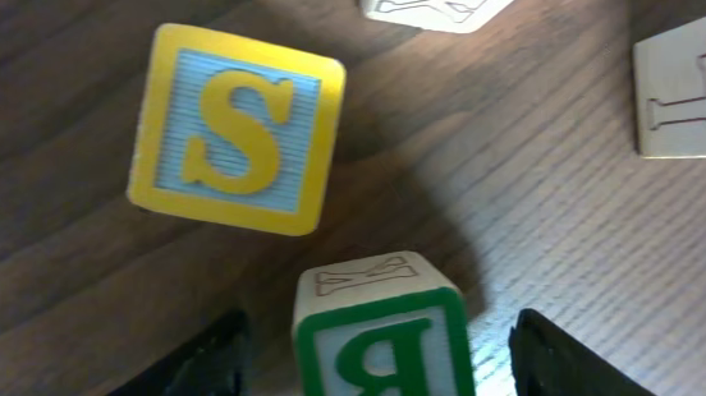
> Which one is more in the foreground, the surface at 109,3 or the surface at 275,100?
the surface at 275,100
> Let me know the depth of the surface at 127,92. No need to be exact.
9 cm
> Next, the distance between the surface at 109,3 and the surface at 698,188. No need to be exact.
15 cm
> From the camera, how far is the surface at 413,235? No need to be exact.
10 cm
